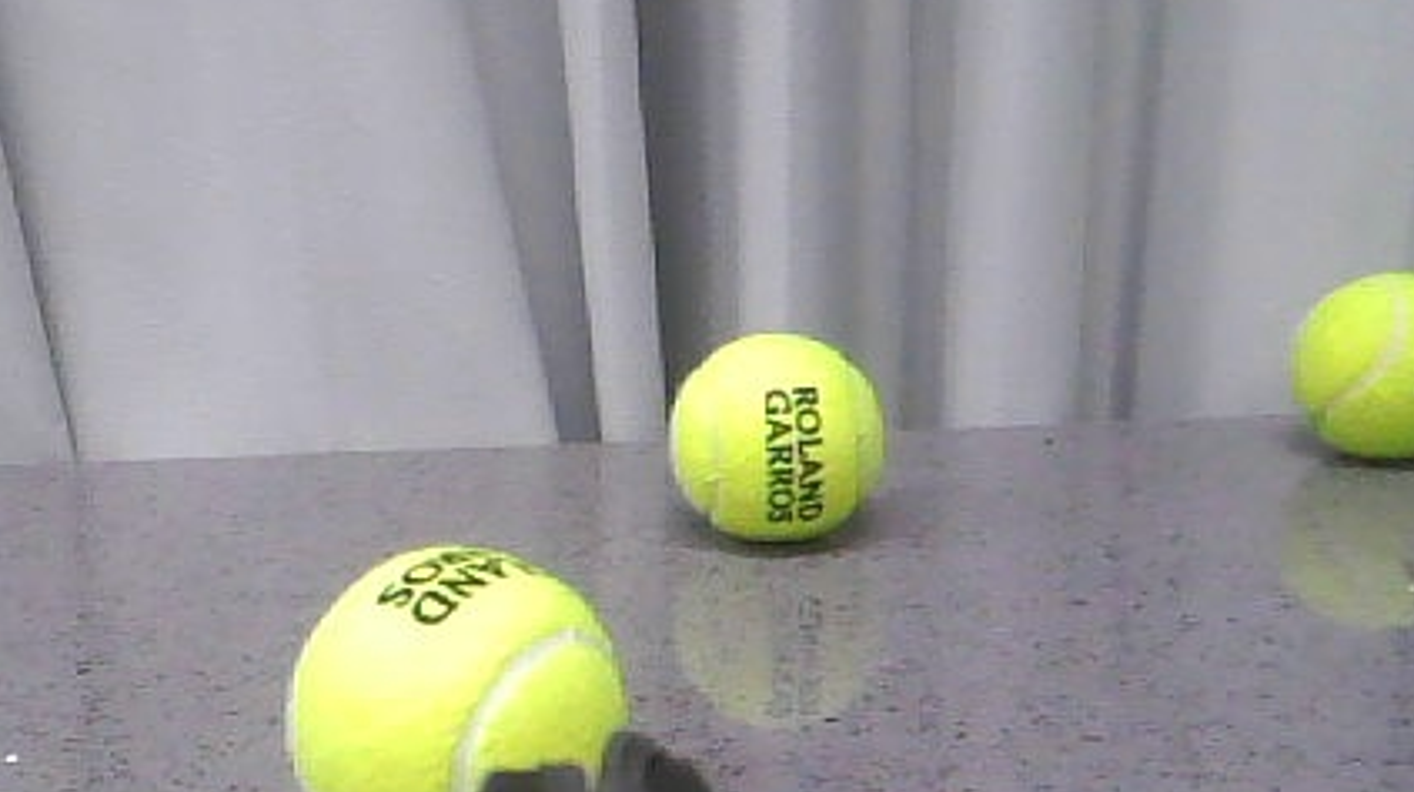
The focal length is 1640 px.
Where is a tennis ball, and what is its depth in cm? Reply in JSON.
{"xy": [456, 706], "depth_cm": 30.5}
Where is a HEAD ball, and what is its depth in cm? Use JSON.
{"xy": [1398, 365], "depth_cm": 55.6}
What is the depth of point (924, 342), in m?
0.675
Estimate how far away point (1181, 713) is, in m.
0.398
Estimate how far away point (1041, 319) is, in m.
0.651
